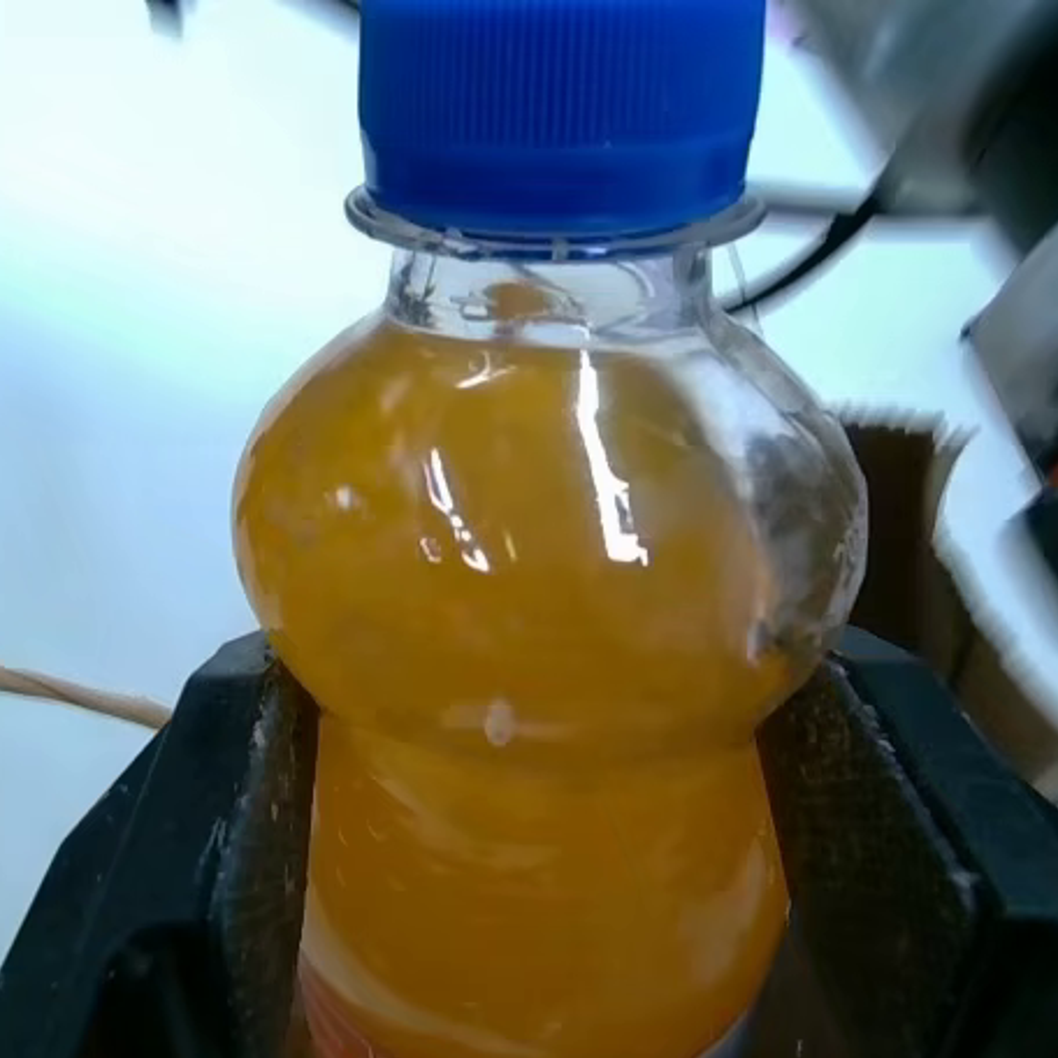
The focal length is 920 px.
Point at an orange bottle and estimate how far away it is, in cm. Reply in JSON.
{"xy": [551, 516], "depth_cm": 6.9}
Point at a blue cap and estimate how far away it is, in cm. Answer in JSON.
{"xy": [576, 117], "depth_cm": 5.8}
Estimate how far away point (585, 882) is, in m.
0.08
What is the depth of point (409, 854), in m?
0.08
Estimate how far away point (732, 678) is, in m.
0.07
